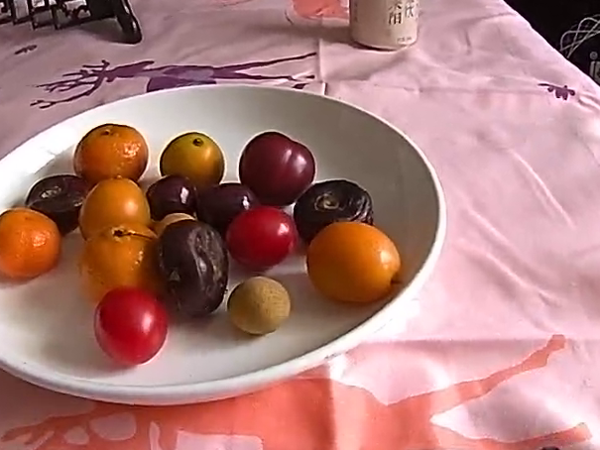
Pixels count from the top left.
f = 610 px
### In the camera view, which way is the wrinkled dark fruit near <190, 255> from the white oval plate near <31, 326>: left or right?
right

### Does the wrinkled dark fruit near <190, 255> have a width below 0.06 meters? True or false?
true

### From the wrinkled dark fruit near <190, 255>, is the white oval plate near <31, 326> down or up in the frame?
down

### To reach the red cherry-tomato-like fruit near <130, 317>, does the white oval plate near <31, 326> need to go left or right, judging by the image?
right

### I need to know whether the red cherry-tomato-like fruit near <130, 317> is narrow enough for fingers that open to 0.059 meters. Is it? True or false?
true

